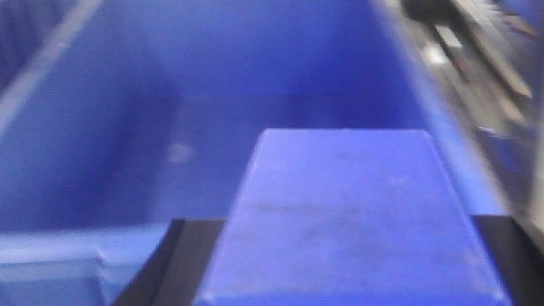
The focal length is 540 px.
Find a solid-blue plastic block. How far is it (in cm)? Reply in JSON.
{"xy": [351, 277], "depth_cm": 7.3}
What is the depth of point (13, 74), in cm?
70.3
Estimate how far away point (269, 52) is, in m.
0.757
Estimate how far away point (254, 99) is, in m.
0.776
